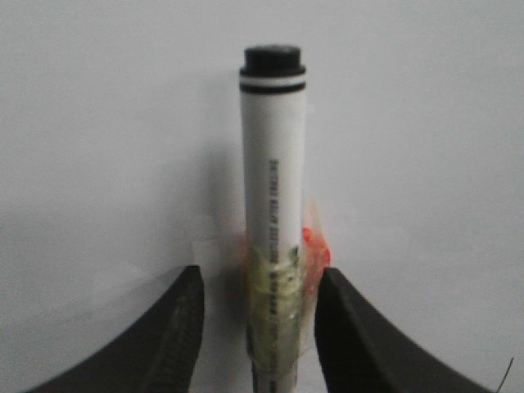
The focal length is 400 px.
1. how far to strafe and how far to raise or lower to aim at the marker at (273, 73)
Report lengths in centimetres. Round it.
right: 0, up: 6
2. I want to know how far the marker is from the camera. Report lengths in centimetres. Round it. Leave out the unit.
9
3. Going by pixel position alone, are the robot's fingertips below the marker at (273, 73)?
yes
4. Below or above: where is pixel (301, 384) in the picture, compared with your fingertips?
below
